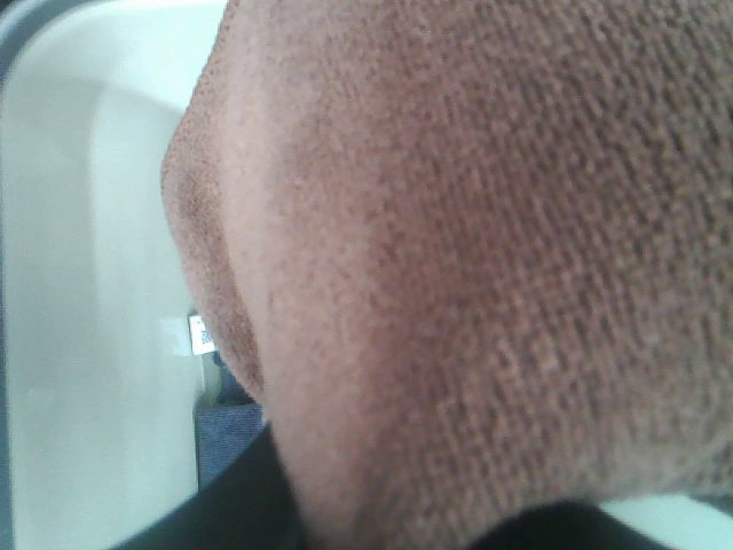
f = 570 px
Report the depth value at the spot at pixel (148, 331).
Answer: 12.0 in.
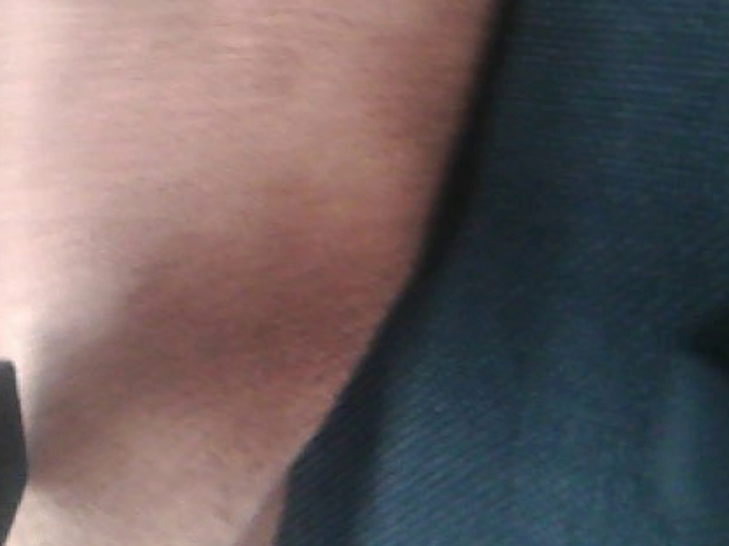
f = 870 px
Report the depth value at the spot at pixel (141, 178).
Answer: 4.5 in.
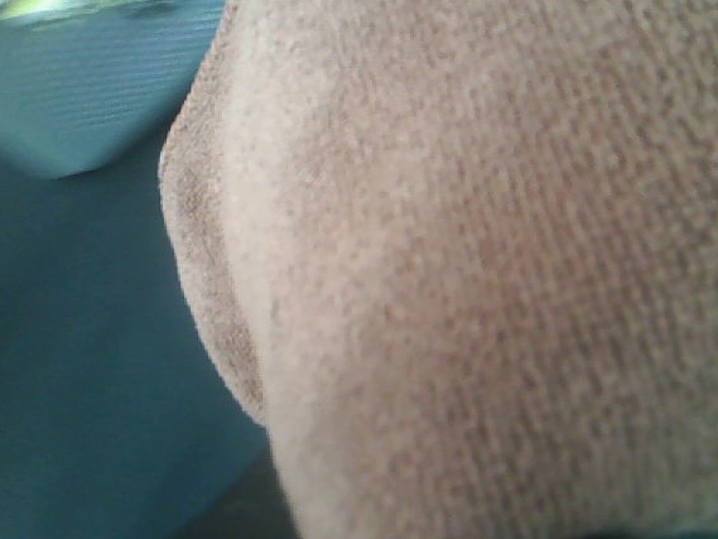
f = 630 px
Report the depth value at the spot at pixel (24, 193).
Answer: 21.5 in.
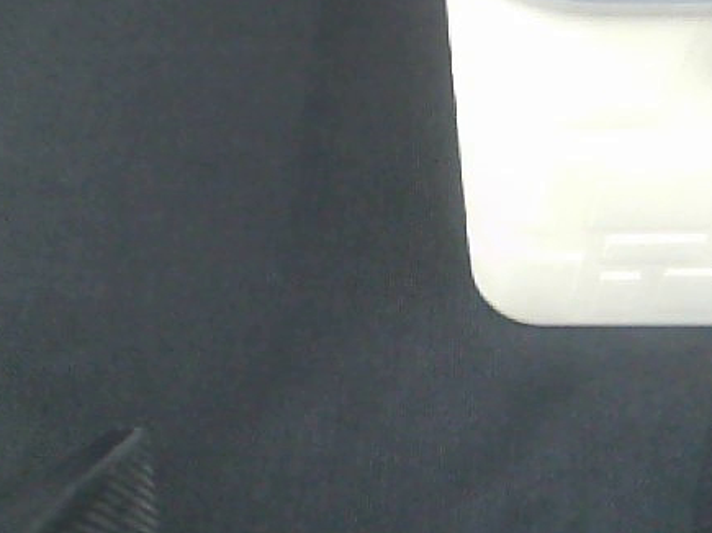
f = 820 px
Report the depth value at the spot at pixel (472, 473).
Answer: 13.3 in.
